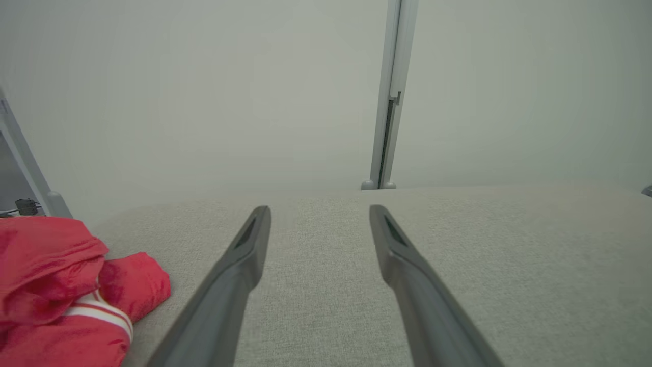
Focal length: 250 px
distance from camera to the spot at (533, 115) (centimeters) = 71.7
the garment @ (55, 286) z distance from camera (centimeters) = 16.0
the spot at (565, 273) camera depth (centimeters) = 27.0
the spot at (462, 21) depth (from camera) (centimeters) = 59.3
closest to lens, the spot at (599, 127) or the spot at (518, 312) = spot at (518, 312)
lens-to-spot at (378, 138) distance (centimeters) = 73.9
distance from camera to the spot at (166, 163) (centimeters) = 72.0
